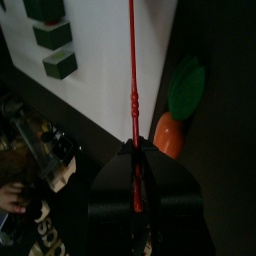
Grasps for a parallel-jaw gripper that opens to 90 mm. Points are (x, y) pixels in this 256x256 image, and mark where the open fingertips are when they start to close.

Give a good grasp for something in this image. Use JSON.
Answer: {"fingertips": [[155, 91], [214, 115]]}

